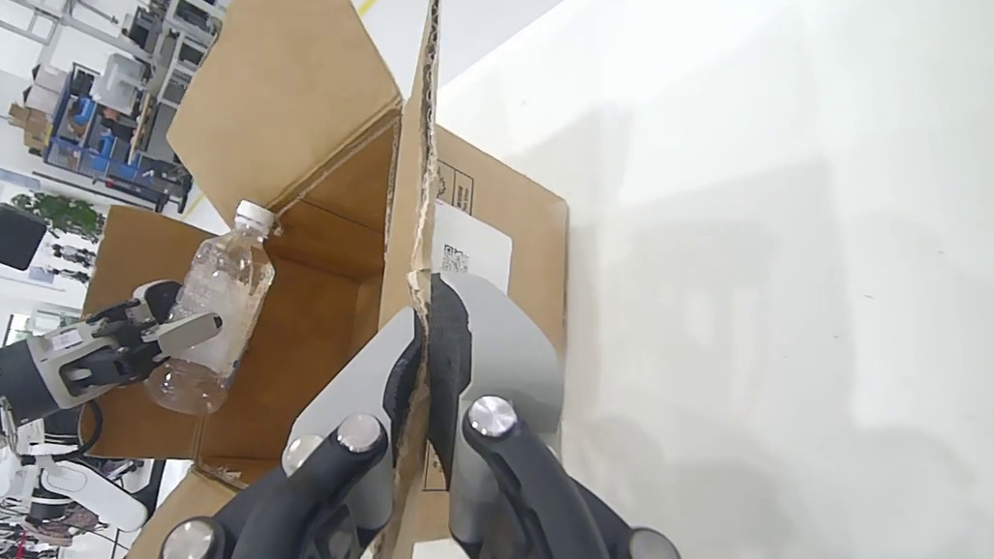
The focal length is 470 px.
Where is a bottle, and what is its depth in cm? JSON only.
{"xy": [227, 280], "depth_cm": 36.6}
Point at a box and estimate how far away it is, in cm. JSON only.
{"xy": [291, 117], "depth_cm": 31.9}
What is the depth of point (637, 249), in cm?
30.3
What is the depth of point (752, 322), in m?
0.240
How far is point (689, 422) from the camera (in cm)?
25.6
